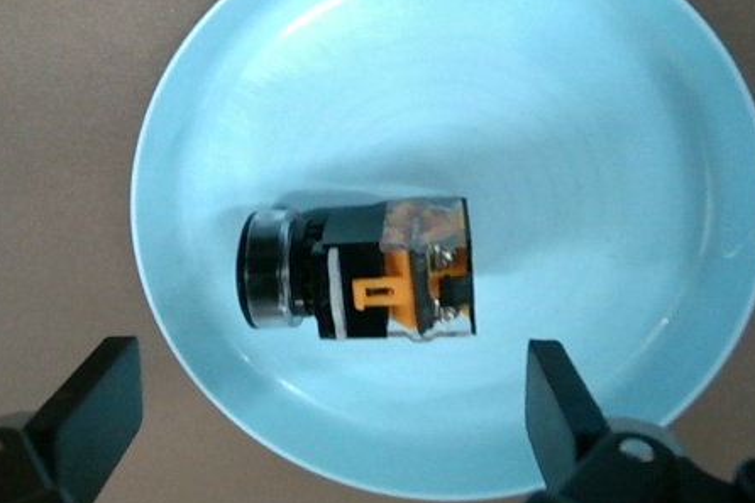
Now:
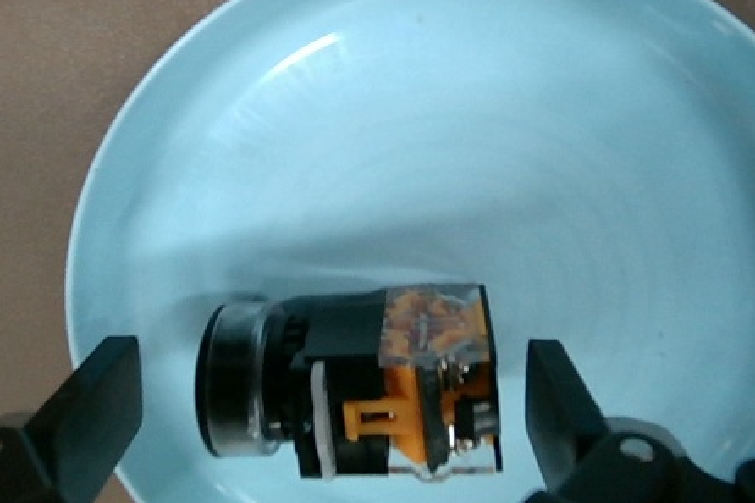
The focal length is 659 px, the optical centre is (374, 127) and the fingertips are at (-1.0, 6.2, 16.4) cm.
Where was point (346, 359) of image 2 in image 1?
[354, 245]
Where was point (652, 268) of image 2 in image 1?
[602, 186]
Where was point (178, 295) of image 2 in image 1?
[219, 207]
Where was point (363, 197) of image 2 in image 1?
[369, 125]
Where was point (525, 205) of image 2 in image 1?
[501, 134]
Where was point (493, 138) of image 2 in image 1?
[475, 78]
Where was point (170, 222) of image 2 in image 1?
[211, 148]
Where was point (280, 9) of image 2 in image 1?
out of view
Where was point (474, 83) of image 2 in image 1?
[460, 34]
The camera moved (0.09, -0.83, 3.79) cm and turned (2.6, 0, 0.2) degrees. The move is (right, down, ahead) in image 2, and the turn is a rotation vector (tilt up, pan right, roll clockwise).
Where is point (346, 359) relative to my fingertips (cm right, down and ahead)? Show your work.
Match in image 1: (354, 245)
Lens distortion: small
Without the rotation = (354, 245) rotated by (-2.6, 0, -0.2) degrees = (354, 276)
Disparity in y = 276 - 359 = -83 px
Pixels from centre = 276 - 127 = 149 px
Depth = (focal length * move down - pixels from centre * move ahead) / disparity = (659 * (-0.83) - 149 * 3.79) / (-83) = (-546.97 - 564.71) / (-83) = -1111.68 / (-83) = 13.4 cm
Right of the camera = (x - centre x) * depth / focal length = (346 - 374) * 13.4 / 659 = -0.6 cm
Down from the camera = (y - centre y) * depth / focal length = (359 - 127) * 13.4 / 659 = 4.7 cm
Offset = (right, down, depth) - fingertips = (-0.6, 4.7, 13.4) - (-1.0, 6.2, 16.4) = (0.4, -1.5, -3.0) cm
Between the fingers? maybe
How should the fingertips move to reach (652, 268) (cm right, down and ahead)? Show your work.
Match in image 1: (602, 186)
Lens distortion: small
Without the rotation = (602, 186) rotated by (-2.6, 0, -0.2) degrees = (603, 215)
Disparity in y = 215 - 268 = -53 px
Pixels from centre = 215 - 127 = 88 px
Depth = (focal length * move down - pixels from centre * move ahead) / disparity = (659 * (-0.83) - 88 * 3.79) / (-53) = (-546.97 - 333.52) / (-53) = -880.49 / (-53) = 16.6 cm
Right of the camera = (x - centre x) * depth / focal length = (652 - 374) * 16.6 / 659 = 7.0 cm
Down from the camera = (y - centre y) * depth / focal length = (268 - 127) * 16.6 / 659 = 3.6 cm
Offset = (right, down, depth) - fingertips = (7.0, 3.6, 16.6) - (-1.0, 6.2, 16.4) = (8.0, -2.6, 0.2) cm
Between the fingers? no
